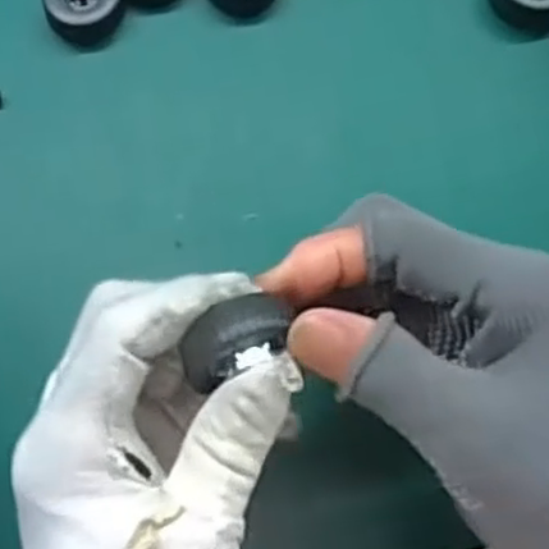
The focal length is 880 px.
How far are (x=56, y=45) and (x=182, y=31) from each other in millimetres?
62

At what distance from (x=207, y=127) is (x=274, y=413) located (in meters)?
0.17

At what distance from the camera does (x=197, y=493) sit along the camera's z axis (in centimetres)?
26.9

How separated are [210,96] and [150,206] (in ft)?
0.21

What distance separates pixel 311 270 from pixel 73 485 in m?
0.10

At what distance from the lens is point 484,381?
0.28 meters

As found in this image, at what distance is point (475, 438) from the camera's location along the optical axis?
283 mm

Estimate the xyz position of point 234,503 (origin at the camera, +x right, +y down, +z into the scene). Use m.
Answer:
(-0.012, 0.066, 0.270)

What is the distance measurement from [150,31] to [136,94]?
34mm

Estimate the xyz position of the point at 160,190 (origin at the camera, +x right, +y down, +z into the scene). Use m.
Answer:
(-0.052, -0.038, 0.395)

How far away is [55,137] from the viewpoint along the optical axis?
0.40 meters

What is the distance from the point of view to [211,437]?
272mm

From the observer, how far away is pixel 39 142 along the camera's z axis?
0.40 metres

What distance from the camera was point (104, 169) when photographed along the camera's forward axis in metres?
0.40

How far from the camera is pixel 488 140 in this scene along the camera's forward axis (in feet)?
1.44

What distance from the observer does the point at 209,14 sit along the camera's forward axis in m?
0.42

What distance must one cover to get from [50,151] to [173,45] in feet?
0.26

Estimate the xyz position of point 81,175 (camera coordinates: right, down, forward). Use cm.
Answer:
(-8.9, -4.5, 39.5)
